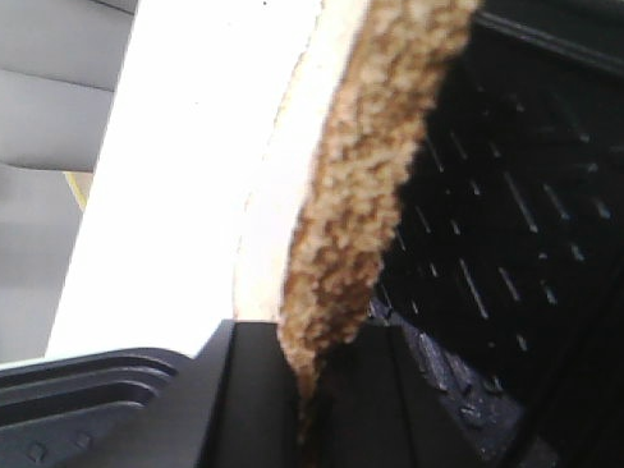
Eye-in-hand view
What's the camera depth reading for the point at (62, 168)? Answer in a sentence.
I'd say 91.7 cm.

How far back from the lens is the point at (233, 81)? Tell me briefly.
Estimated at 39.0 cm.

Based on this photo, what's the distance between the point at (411, 311) and the point at (114, 284)? Tell me briefly.
~38.7 cm

How far away does the point at (114, 284) sit from the point where this was shot? Tell me briefly.
Depth: 51.8 cm.

Are the camera and the point at (388, 320) less than 40 cm apart? Yes or no?
yes

Does the camera see the point at (411, 311) from a shorter distance than the point at (325, 24)? Yes or no?
no

